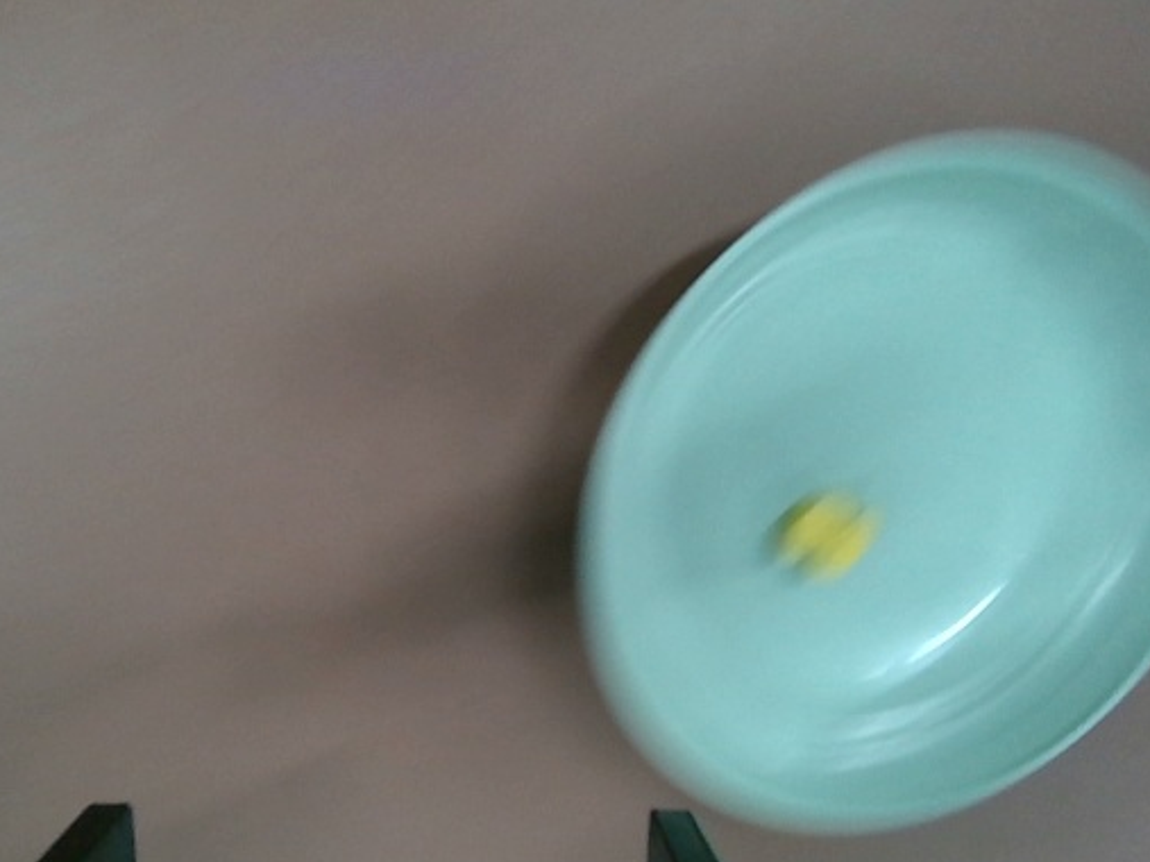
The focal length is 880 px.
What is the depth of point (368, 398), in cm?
24.1
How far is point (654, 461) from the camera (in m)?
0.246
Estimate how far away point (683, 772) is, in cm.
26.6
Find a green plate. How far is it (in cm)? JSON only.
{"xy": [906, 484], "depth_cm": 26.6}
